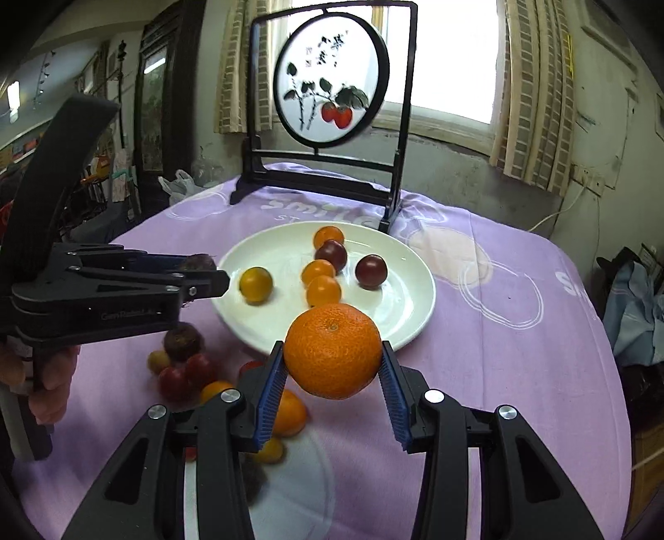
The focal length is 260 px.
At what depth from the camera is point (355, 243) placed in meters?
0.374

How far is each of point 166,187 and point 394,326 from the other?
4.321 feet

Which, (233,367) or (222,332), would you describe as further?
(222,332)

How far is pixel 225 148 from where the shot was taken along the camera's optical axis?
1.257 m

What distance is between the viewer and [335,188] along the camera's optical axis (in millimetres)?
501

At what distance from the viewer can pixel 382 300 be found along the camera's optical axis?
295mm

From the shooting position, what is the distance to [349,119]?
38.0cm

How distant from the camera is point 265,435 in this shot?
68mm

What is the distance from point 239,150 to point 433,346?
1416mm

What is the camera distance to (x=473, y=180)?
88.7cm

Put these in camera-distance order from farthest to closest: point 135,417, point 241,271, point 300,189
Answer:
point 300,189
point 241,271
point 135,417

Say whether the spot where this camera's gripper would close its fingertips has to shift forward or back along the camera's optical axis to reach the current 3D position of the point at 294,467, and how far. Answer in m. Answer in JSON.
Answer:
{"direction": "forward", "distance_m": 0.025}

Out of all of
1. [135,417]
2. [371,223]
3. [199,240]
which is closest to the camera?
[135,417]

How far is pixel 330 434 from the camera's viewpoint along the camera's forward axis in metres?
0.178

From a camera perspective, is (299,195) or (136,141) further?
(136,141)

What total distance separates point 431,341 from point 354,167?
101.4 cm

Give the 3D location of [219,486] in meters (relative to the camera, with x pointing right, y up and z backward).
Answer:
(-0.025, -0.045, -0.039)

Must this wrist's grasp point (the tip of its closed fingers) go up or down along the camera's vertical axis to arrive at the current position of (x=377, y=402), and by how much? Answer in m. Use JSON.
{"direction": "down", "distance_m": 0.066}

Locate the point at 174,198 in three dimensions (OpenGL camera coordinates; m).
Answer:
(-0.790, 0.421, -1.049)

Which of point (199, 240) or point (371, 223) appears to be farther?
point (371, 223)

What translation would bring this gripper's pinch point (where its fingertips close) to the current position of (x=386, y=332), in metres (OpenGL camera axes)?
(0.052, -0.013, -0.125)

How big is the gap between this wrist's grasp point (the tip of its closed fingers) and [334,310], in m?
0.028

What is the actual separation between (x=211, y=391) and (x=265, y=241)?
237mm

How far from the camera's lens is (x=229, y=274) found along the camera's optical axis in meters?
0.296

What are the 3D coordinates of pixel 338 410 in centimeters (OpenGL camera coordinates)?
(0.4, -10.6, -19.5)

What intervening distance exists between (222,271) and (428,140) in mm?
1026
